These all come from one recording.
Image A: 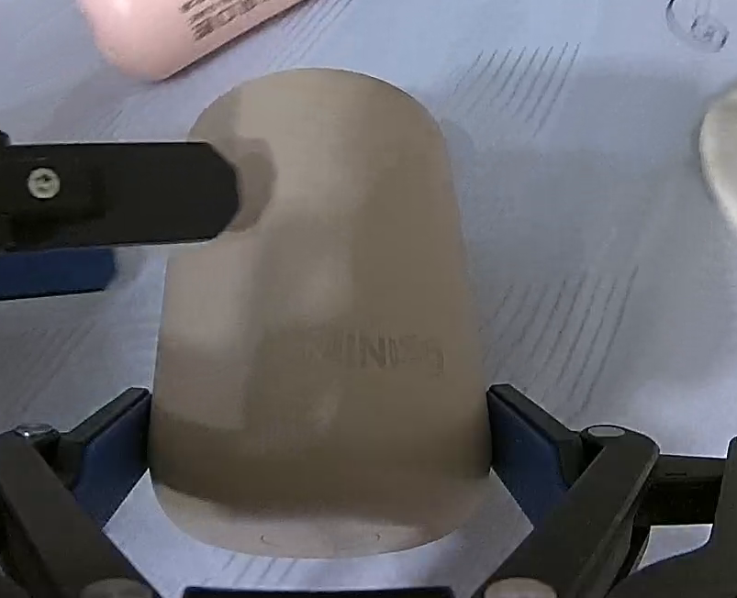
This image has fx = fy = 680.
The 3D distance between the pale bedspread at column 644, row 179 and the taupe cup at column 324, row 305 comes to 15 centimeters.
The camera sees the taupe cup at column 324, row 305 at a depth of 12 centimeters.
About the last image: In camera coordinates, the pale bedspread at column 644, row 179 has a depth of 22 centimeters.
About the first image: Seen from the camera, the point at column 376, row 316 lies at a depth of 12 centimeters.
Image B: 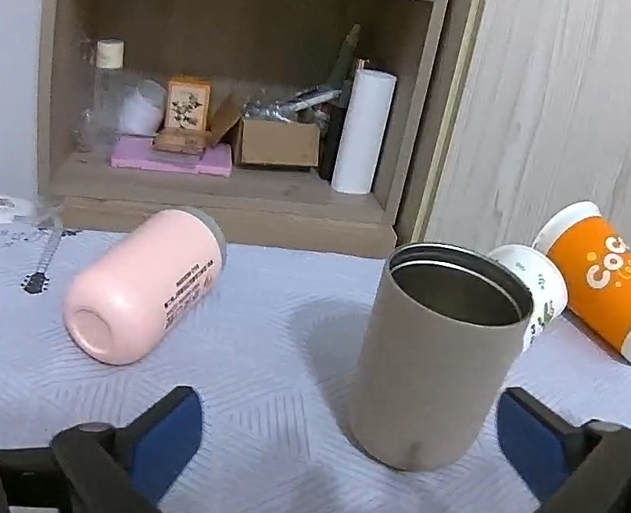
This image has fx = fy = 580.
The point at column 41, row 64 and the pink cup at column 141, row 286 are 47 centimeters apart.
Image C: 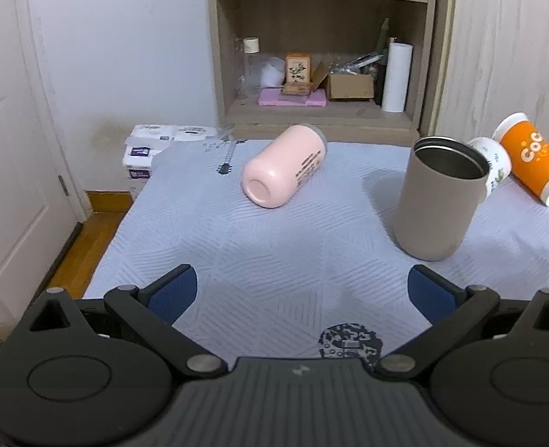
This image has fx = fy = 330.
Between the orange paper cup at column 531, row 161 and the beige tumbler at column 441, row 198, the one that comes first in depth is the beige tumbler.
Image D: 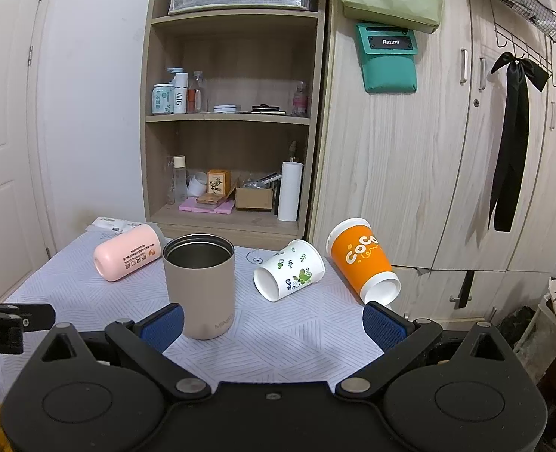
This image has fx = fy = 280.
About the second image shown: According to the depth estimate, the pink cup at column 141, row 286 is 31 centimeters from the camera.
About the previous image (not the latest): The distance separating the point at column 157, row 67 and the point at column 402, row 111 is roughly 83 centimeters.
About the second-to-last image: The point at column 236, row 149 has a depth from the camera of 47 centimeters.
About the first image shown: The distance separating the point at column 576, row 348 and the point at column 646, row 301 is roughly 3 centimeters.
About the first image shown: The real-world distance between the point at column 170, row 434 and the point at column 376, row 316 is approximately 4 centimeters.
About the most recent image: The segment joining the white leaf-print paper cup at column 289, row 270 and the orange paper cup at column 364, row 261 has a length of 11 centimeters.
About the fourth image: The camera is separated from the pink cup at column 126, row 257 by 36 centimeters.
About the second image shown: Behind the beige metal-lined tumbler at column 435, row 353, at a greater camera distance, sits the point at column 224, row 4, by 63 centimeters.
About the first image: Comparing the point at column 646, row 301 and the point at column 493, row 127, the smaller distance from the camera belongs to the point at column 646, row 301.
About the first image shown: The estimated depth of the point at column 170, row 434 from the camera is 12 centimeters.
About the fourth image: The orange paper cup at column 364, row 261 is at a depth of 38 centimeters.
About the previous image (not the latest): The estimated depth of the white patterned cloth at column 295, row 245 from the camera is 33 centimeters.
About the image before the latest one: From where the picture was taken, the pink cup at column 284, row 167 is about 34 centimeters away.
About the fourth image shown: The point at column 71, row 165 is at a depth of 108 centimeters.
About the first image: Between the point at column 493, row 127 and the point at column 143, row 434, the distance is 16 centimeters.
